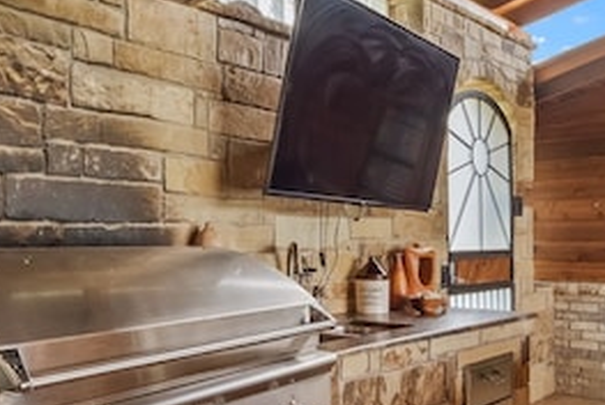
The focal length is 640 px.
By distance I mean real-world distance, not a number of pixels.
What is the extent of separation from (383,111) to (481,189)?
186 centimetres

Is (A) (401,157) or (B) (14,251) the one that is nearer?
(B) (14,251)

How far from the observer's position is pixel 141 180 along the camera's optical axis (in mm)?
2264

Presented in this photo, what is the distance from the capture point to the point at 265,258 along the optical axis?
111 inches

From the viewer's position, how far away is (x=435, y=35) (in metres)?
4.08

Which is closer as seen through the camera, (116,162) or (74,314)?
(74,314)

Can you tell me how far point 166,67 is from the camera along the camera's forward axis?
7.86ft

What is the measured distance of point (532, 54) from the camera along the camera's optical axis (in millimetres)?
5339

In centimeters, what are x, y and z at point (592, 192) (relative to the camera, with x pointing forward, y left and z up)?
(589, -243, 7)

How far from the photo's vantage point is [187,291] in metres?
1.76

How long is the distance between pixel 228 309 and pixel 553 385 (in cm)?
492

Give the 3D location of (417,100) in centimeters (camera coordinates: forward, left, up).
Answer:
(333, -55, 50)

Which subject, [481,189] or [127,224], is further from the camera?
[481,189]

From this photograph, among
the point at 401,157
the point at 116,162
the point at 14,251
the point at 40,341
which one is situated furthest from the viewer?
the point at 401,157

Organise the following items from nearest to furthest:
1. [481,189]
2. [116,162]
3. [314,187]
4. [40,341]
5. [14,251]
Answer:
[40,341]
[14,251]
[116,162]
[314,187]
[481,189]

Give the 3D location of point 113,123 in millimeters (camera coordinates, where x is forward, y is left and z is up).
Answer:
(2173, 661, 272)

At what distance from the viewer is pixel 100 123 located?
6.96 ft

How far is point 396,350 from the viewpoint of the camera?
95.4 inches

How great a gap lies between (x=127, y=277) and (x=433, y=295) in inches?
79.2

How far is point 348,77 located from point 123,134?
3.46 feet

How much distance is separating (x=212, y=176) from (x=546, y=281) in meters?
4.39

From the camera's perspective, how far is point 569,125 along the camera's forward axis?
19.5 feet

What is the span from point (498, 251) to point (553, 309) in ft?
4.86
